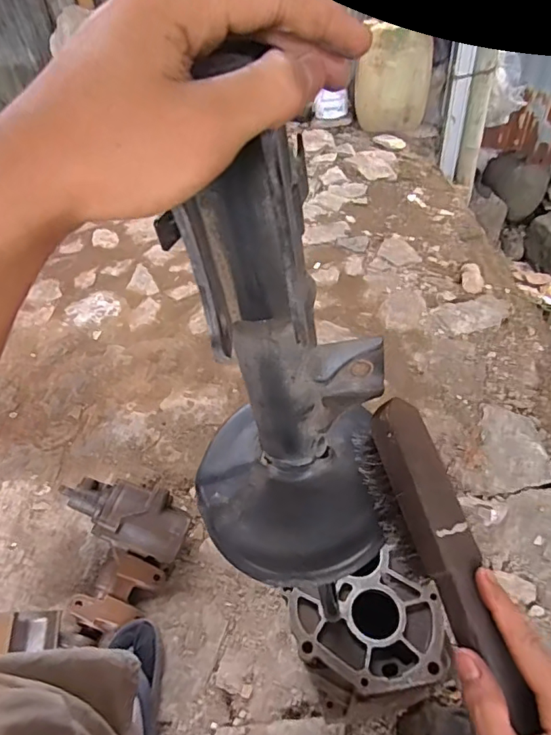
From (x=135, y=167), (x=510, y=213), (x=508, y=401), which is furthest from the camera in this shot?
(x=510, y=213)

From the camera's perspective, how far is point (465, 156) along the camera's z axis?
2205 mm

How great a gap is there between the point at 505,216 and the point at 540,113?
490 millimetres

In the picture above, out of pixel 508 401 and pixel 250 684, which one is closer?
pixel 250 684

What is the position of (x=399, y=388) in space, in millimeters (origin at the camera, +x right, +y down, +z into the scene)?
(305, 51, 1226)

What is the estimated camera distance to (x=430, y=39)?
6.130ft

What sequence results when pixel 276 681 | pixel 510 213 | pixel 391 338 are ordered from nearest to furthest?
pixel 276 681 → pixel 391 338 → pixel 510 213

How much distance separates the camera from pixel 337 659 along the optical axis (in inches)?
23.14

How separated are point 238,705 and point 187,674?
0.093m

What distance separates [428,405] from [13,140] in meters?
1.093

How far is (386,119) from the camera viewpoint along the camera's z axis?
2118 millimetres

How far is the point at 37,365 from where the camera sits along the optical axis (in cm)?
136.3

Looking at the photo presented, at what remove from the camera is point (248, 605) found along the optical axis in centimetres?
87.5

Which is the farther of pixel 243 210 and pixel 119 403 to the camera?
pixel 119 403

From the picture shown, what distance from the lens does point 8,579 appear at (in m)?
0.948

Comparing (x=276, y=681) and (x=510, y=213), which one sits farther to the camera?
(x=510, y=213)

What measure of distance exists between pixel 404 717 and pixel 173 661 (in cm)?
37.0

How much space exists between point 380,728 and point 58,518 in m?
0.703

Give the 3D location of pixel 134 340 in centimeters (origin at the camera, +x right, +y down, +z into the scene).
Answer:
(-38.7, -7.5, 137.6)

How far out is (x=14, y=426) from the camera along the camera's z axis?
1.218 m

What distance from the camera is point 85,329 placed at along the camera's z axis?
4.728ft

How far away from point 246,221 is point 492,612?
264mm

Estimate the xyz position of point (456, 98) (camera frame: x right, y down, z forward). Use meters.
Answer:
(0.739, -1.097, 2.037)
